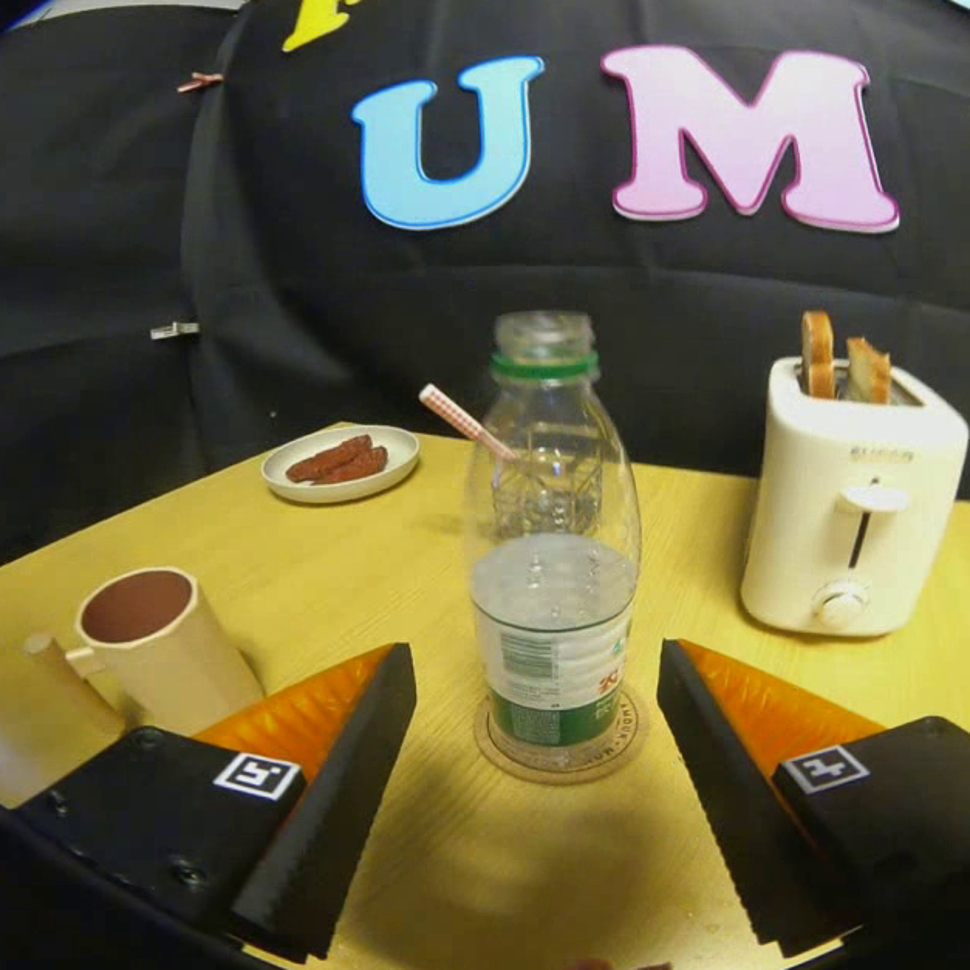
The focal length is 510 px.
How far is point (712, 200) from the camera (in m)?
0.503
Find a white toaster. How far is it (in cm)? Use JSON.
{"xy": [867, 460], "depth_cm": 22.7}
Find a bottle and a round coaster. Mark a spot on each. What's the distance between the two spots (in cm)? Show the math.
Bottle: at (549, 502), depth ≈ 14.5 cm
Round coaster: at (625, 726), depth ≈ 22.1 cm
Gap across the image ≈ 15.2 cm
Depth gap = 22.1 − 14.5 = 7.6 cm
Distance = √(gap across the image² + depth gap²) = √(15.2² + 7.6²) = 17.0 cm
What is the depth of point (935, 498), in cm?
21.6
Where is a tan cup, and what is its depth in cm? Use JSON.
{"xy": [158, 645], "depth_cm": 17.0}
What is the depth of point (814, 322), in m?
0.299
